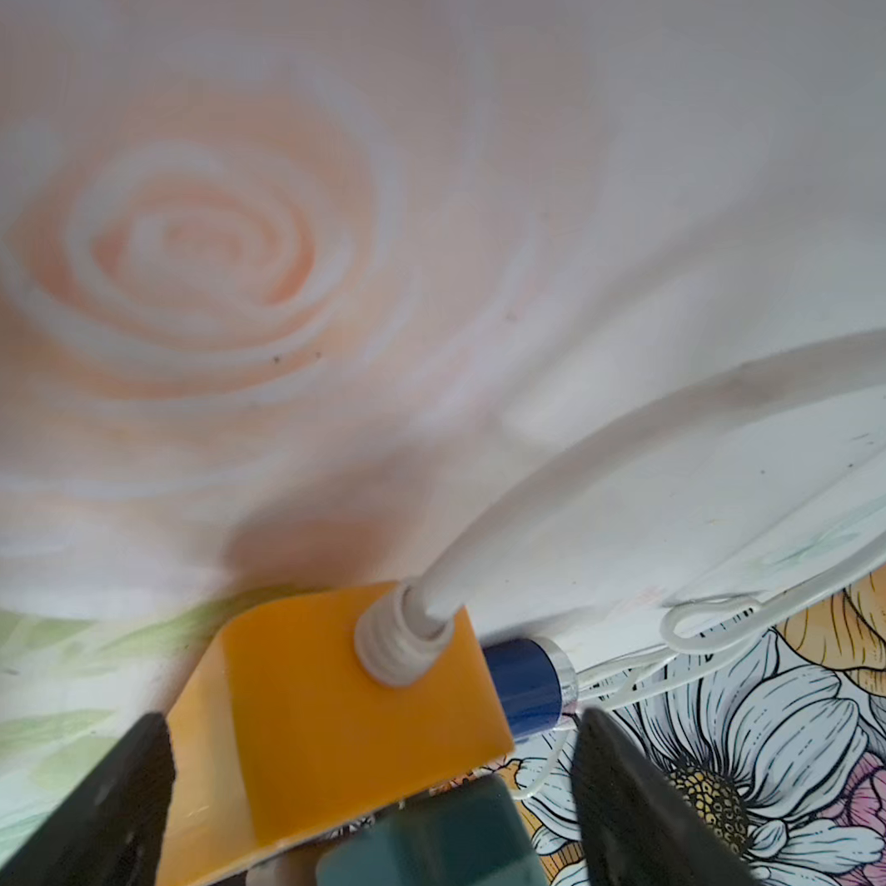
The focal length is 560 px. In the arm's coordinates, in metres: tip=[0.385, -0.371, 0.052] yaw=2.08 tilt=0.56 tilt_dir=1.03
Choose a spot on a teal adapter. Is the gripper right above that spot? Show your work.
Teal adapter: pixel (428, 870)
Spot straight below the gripper: (365, 696)
Offset right in the image ≈ 0.004 m
Offset up in the image ≈ -0.018 m
Image right, in the arm's axes = (cos(yaw), sin(yaw)) = (cos(2.08), sin(2.08)) = (-0.487, 0.873)
Image up, in the arm's axes = (-sin(yaw), cos(yaw)) = (-0.873, -0.487)
Move = offset right · image right + offset up · image up = 0.004 · (-0.487, 0.873) + (-0.018) · (-0.873, -0.487) = (0.014, 0.012) m
Target = tip + move = (0.385, -0.371) + (0.014, 0.012) = (0.399, -0.359) m
Length of the move = √(0.014² + 0.012²) = 0.018 m
Lined up (within 0.02 m)? 0.018 < 0.02, so yes
